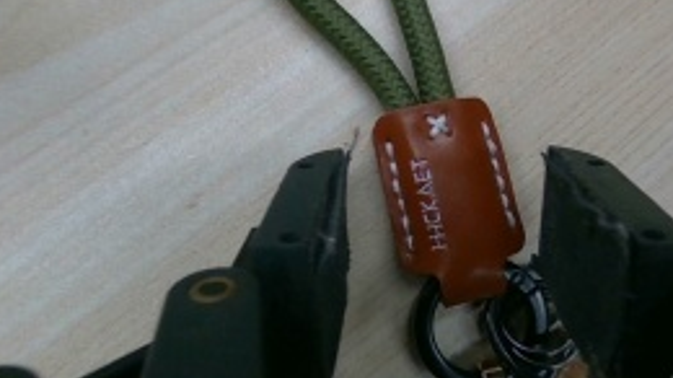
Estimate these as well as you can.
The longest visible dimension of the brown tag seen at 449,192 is 4 cm.
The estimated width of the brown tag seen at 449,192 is 2 cm.
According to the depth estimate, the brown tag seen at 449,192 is 11 cm from the camera.
